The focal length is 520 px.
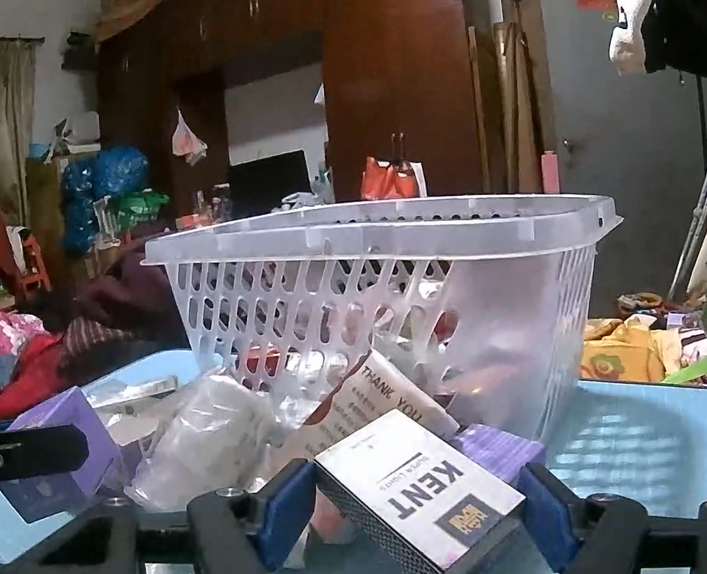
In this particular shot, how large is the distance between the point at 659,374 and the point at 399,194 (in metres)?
1.80

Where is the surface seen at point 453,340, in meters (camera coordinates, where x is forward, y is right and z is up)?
(0.231, 0.045, -0.024)

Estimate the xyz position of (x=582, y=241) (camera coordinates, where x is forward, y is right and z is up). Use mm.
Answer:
(210, 98, 22)

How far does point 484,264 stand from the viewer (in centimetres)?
21.3

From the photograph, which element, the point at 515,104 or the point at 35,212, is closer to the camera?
the point at 515,104

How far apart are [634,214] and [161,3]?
316.2 centimetres

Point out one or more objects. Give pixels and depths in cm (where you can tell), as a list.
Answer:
- Kent pack [417,499]: 11.5 cm
- card [382,398]

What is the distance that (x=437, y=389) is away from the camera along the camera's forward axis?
0.783 feet

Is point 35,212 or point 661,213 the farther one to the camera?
point 35,212

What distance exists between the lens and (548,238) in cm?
20.0

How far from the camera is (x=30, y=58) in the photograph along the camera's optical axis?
3130mm

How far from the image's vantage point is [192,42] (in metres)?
2.89

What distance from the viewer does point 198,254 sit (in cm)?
29.4

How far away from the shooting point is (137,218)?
9.935 ft

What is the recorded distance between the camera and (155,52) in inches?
119.75

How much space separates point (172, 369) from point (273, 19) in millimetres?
2679

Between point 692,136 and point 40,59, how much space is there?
171.31 inches

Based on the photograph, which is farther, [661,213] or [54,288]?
[54,288]
